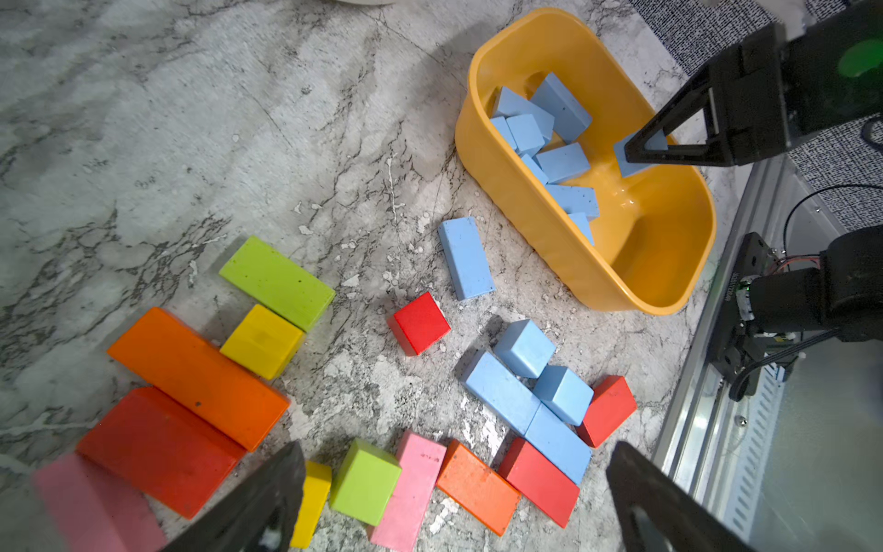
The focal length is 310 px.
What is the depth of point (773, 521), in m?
0.32
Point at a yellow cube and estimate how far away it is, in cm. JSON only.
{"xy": [262, 346], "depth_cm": 16.6}
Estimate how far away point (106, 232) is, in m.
0.17
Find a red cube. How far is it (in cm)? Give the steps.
Pixel: (418, 324)
Edge pixels: (406, 305), (431, 344)
Size in pixels = sqrt((431 - 406)^2 + (344 - 305)^2) = 46 px
Real size: about 2.8 cm
Depth = focal length * real size / size in pixels = 310 * 2.8 / 46 = 18.9 cm
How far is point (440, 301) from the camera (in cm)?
23.8
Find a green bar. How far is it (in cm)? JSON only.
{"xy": [259, 269], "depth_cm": 18.5}
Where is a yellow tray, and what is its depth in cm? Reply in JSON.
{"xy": [654, 227], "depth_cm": 32.1}
